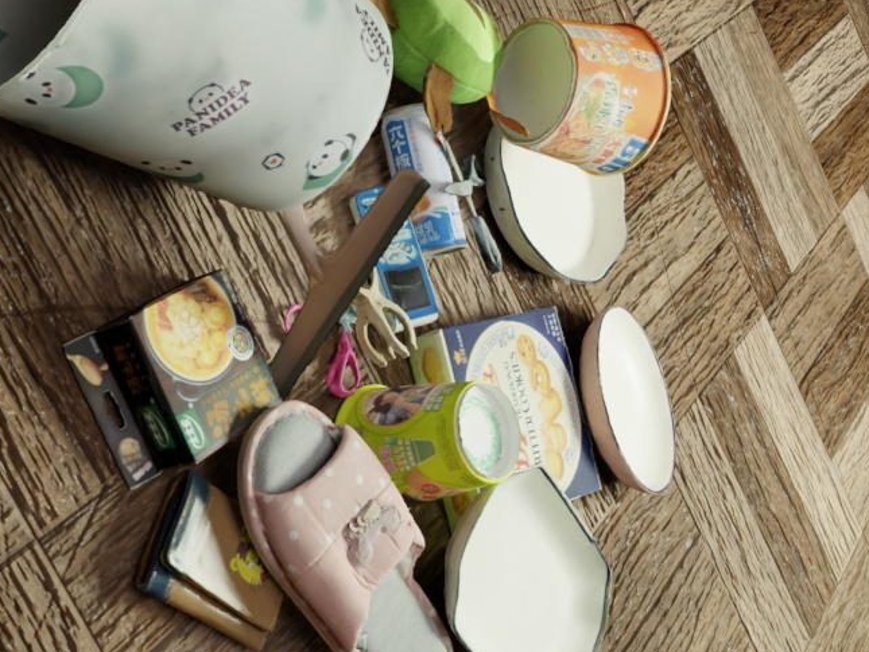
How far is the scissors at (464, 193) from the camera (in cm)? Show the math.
Edge pixels: (436, 130), (498, 273)
Physical span parallel to the image plane ≈ 14.2 cm
Apparent span = sqrt((498 - 436)^2 + (273 - 130)^2) = 156 px
Focal length ≈ 1240 px
Depth = focal length * physical span / apparent span = 1240 * 14.2 / 156 = 112.9 cm
